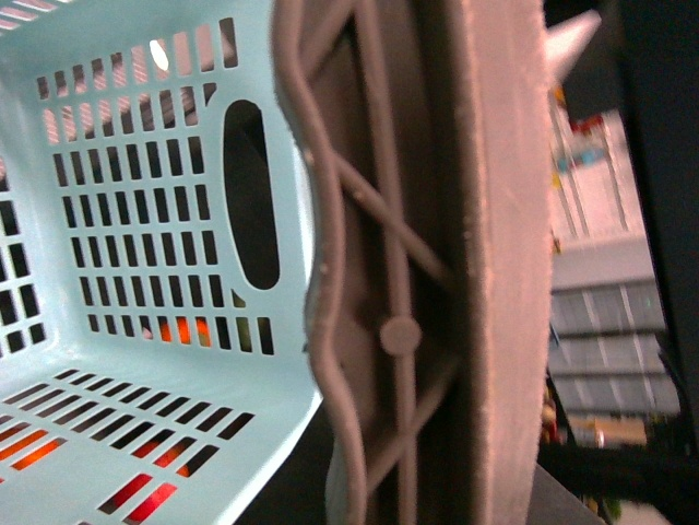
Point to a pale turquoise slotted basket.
x=142, y=219

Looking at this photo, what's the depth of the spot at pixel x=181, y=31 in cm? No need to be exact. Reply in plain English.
The spot at pixel x=181, y=31 lies at roughly 23 centimeters from the camera.

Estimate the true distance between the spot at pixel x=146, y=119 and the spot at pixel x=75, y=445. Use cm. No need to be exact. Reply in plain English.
A string stretched from the spot at pixel x=146, y=119 to the spot at pixel x=75, y=445 would measure 19 centimeters.

